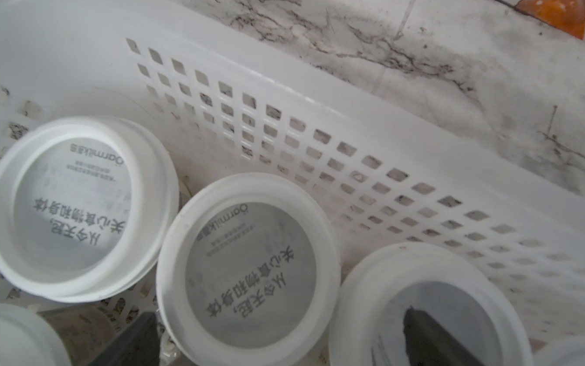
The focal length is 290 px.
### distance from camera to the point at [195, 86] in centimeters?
11.7 centimeters

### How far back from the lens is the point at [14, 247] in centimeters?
9.6 centimeters

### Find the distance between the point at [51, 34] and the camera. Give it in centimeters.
9.8 centimeters

